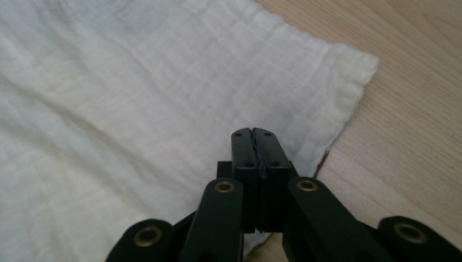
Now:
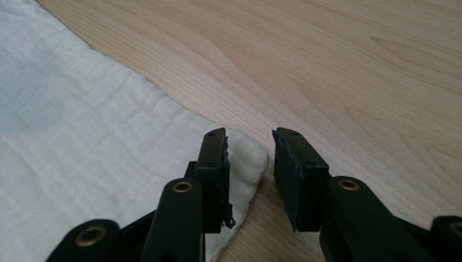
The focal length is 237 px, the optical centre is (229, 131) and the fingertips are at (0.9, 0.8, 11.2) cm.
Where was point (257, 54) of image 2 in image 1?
out of view
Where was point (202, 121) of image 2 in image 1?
[302, 34]
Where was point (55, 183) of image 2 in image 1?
[168, 80]
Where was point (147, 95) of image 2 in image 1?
[247, 6]
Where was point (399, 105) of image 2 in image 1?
out of view
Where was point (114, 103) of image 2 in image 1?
[214, 11]
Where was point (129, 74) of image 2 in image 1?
out of view
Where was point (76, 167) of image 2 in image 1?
[187, 69]
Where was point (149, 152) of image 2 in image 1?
[254, 58]
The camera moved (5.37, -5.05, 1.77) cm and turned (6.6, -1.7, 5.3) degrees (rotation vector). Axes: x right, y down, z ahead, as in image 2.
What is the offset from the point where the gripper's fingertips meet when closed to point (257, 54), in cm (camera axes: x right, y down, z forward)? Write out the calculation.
In image 1: out of view, so can't triangulate
Depth: about 15.1 cm
Right of the camera = (x - centre x) * depth / focal length = (257 - 229) * 15.1 / 237 = 1.8 cm
Down from the camera = (y - centre y) * depth / focal length = (54 - 131) * 15.1 / 237 = -4.9 cm
Offset = (right, down, depth) - fingertips = (1.8, -4.9, 15.1) - (0.9, 0.8, 11.2) = (0.9, -5.7, 3.9) cm
Between the fingers? no
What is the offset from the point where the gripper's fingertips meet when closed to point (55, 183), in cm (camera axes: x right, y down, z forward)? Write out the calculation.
In image 1: (168, 80)
Lens distortion: small
With the camera's turn undone = (168, 80) rotated by (-6.6, 1.7, -5.3) degrees = (173, 114)
Disparity in x = 173 - 55 = 118 px
Pixels from centre = 173 - 229 = -56 px
Depth = (focal length * move right - pixels from centre * move ahead) / disparity = (237 * 5.37 - (-56) * 1.77) / 118 = (1272.69 - (-99.12)) / 118 = 1371.81 / 118 = 11.6 cm
Right of the camera: about -8.7 cm
Down from the camera: about 2.6 cm
Offset = (right, down, depth) - fingertips = (-8.7, 2.6, 11.6) - (0.9, 0.8, 11.2) = (-9.6, 1.8, 0.4) cm
Between the fingers? no
